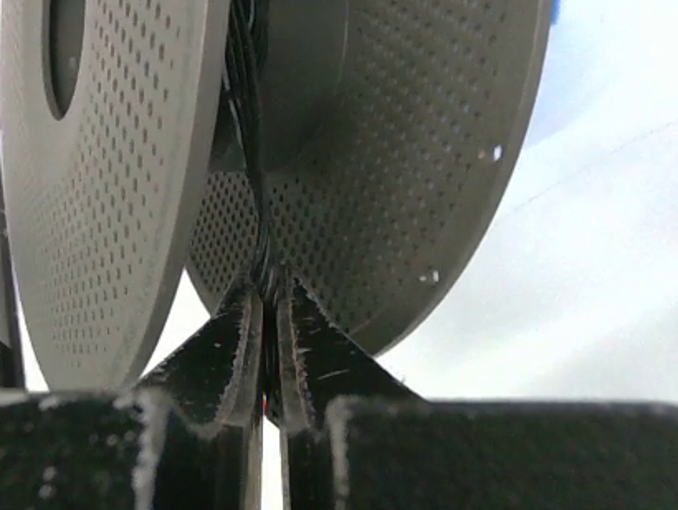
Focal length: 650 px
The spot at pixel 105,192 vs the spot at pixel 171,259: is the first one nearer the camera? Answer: No.
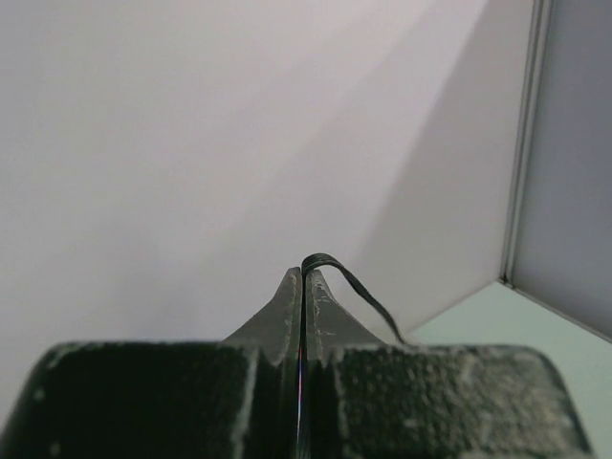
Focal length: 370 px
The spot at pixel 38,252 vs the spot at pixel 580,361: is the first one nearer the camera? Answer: Yes.
